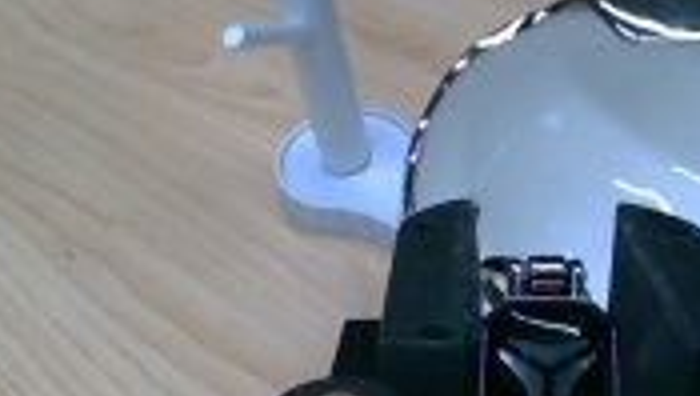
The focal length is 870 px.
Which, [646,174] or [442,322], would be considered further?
[646,174]

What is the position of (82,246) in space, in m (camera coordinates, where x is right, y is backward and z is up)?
(-0.108, -0.376, -0.020)

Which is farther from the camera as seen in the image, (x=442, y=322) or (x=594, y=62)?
(x=594, y=62)

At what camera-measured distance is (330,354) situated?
31.3 centimetres

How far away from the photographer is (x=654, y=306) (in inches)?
3.26

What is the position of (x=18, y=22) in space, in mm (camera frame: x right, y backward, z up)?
(-173, -498, 93)

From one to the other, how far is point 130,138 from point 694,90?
0.840 feet

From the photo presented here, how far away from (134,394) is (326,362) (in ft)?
0.228

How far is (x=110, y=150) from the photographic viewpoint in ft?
1.356

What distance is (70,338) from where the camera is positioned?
0.345 m

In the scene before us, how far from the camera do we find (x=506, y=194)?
28.0 cm

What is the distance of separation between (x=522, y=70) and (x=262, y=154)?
0.162 m

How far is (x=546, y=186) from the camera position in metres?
0.284

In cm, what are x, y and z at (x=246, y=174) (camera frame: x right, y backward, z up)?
(-4.3, -38.5, 1.0)

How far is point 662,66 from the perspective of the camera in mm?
262

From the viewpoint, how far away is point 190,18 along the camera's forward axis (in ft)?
1.544

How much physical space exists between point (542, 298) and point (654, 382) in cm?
2.2

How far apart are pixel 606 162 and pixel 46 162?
25.7 centimetres

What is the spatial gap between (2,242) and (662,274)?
34.9 cm

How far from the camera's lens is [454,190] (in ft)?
0.855

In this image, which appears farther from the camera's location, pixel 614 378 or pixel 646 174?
pixel 646 174
